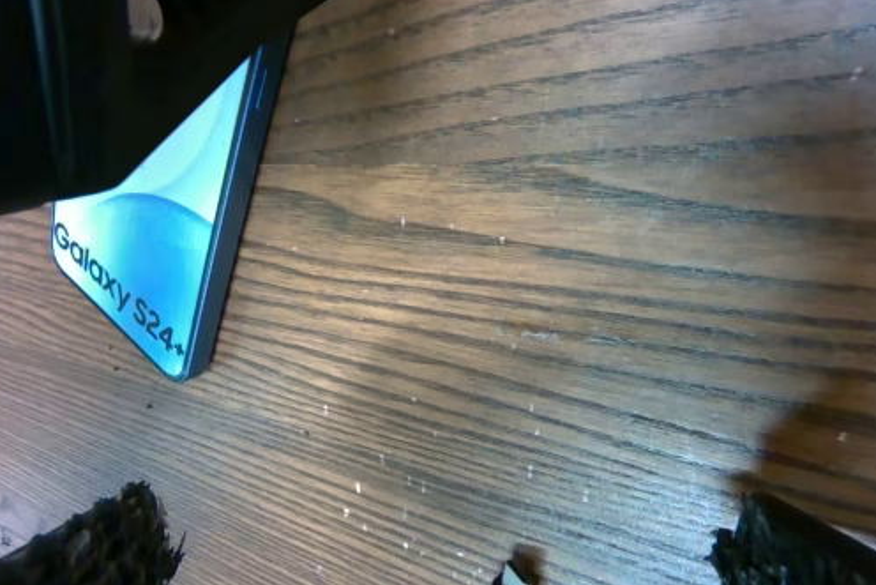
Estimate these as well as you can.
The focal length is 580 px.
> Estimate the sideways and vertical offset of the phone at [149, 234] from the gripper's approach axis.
left 8.9 centimeters / up 2.3 centimeters
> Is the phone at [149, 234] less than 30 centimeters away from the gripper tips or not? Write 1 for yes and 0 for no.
1
